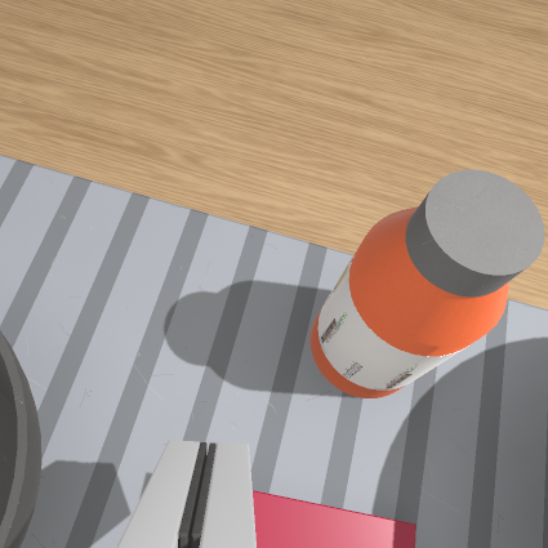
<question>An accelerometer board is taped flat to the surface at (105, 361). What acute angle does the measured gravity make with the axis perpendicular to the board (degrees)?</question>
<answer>0 degrees</answer>
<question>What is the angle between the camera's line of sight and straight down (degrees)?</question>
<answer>27 degrees</answer>
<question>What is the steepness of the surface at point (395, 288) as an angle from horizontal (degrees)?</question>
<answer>63 degrees</answer>
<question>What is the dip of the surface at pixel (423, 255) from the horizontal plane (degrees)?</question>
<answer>90 degrees</answer>
